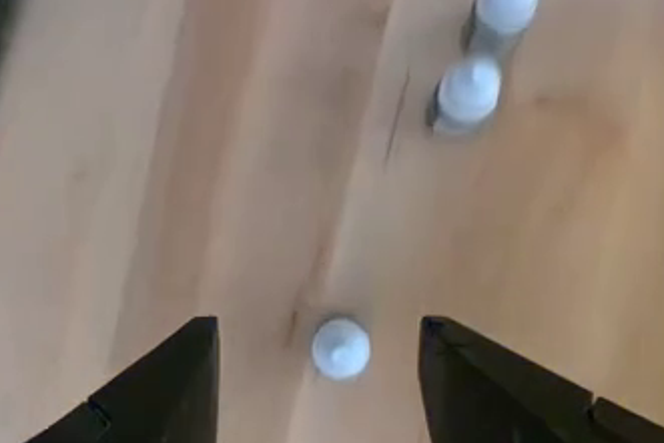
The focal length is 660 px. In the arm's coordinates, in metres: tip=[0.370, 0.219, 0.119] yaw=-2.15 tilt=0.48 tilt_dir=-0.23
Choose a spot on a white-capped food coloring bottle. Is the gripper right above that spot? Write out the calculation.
White-capped food coloring bottle: pixel (338, 349)
Where the gripper would land: (357, 324)
Offset right in the picture ~ -0.006 m
Offset up in the picture ~ -0.007 m
Picture right, in the arm's axes = (cos(yaw), sin(yaw)) = (cos(-2.15), sin(-2.15)) = (-0.547, -0.837)
Picture up, in the arm's axes = (-sin(yaw), cos(yaw)) = (0.837, -0.547)
Move = offset right * picture right + offset up * picture up = -0.006 * (-0.547, -0.837) + (-0.007) * (0.837, -0.547) = (-0.003, 0.009) m
Goal = tip + move = (0.370, 0.219) + (-0.003, 0.009) = (0.367, 0.228) m
Length of the move = sqrt((-0.003)**2 + 0.009**2) = 0.009 m
Lined up (within 0.02 m)? 0.009 < 0.02, so yes
